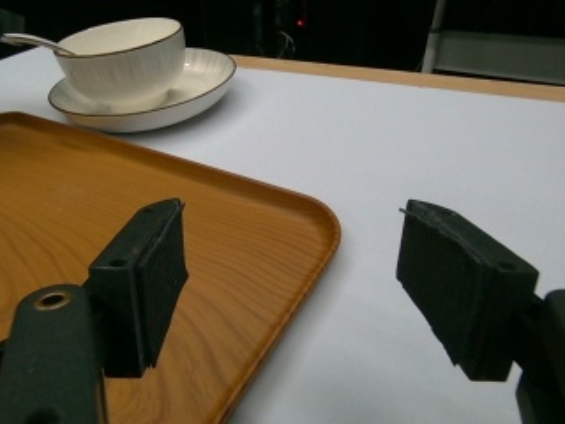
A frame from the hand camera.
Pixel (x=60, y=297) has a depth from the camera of 6.6cm.
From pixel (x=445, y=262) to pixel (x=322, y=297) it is 11.7cm.
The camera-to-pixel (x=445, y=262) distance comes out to 8.5cm.
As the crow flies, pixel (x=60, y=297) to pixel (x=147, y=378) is 11.4cm.
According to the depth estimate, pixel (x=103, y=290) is 6.9cm from the camera.
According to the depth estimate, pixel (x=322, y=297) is 19.6cm from the camera.
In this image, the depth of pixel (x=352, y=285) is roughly 20.3cm.
